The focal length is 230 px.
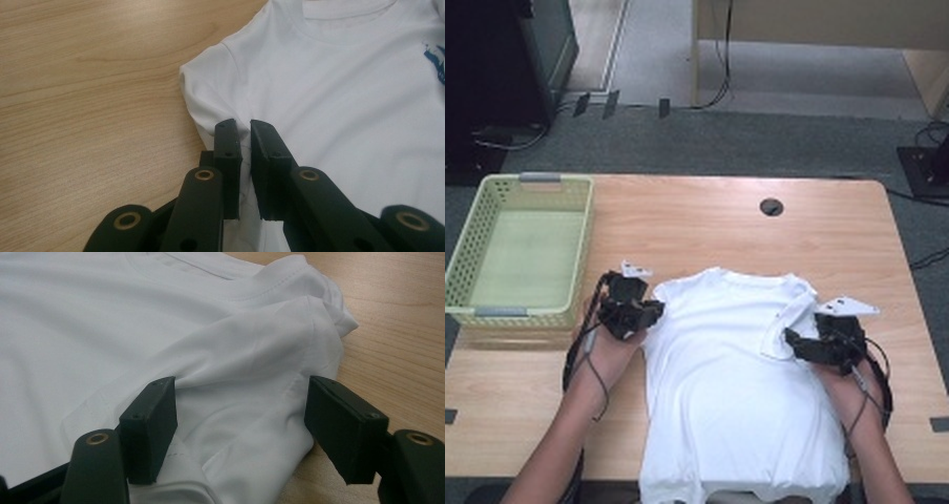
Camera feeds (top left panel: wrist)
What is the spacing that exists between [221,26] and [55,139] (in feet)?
0.434

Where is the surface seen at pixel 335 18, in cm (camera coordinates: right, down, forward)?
(9.8, -9.4, 19.7)

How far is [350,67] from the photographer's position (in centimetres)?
17.7

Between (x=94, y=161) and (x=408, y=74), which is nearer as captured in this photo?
(x=94, y=161)

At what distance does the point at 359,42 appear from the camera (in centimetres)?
18.9

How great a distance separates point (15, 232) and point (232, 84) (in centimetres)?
13.6

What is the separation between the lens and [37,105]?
12.9 centimetres

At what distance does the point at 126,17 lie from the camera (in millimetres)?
161

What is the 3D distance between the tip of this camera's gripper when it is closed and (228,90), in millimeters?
45

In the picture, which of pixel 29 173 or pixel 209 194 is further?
pixel 29 173

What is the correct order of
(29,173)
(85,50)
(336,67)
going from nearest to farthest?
1. (29,173)
2. (85,50)
3. (336,67)

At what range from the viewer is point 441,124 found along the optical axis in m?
0.173

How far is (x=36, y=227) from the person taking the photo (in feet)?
0.355

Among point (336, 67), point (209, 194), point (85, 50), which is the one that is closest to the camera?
point (209, 194)

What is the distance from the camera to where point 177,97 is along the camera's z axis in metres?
0.144

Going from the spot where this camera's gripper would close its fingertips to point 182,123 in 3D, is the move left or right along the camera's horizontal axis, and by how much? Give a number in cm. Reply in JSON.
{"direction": "left", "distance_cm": 3.4}

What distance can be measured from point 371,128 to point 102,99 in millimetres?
181

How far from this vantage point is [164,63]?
0.500 ft

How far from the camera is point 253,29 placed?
0.165 m

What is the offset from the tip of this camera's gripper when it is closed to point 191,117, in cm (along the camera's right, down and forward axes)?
(-2.7, -1.3, 1.7)

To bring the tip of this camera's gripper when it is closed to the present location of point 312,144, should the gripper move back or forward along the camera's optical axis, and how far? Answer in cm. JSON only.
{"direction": "forward", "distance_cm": 2.9}

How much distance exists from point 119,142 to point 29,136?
0.047m

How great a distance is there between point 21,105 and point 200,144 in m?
0.103

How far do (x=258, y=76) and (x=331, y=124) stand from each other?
0.195ft

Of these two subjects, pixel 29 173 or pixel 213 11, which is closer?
pixel 29 173

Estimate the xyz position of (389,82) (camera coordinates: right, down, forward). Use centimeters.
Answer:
(13.4, -3.5, 18.1)

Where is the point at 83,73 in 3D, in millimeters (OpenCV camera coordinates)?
(-86, -33, 141)
